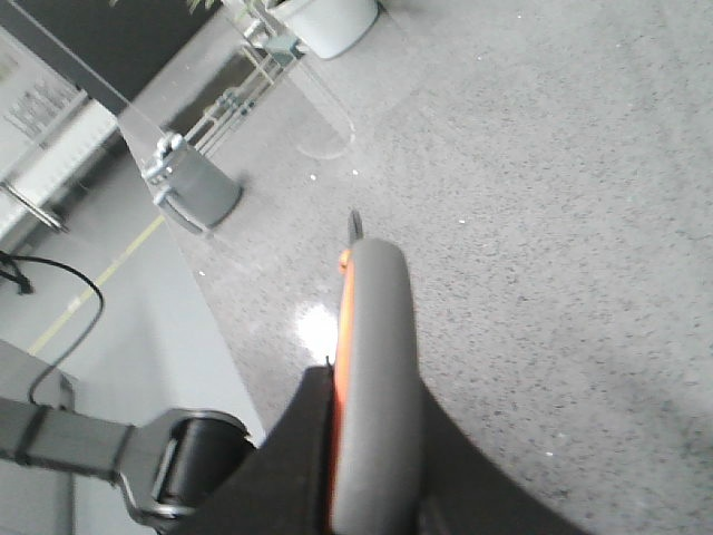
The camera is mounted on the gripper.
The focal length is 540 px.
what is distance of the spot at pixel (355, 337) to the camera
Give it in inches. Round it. roughly 3 inches
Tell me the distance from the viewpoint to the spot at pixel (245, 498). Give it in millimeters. roughly 69 millimeters
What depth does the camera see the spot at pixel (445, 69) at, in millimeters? roughly 732 millimeters
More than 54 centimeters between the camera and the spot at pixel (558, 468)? nope
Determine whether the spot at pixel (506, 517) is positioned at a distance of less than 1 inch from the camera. nope
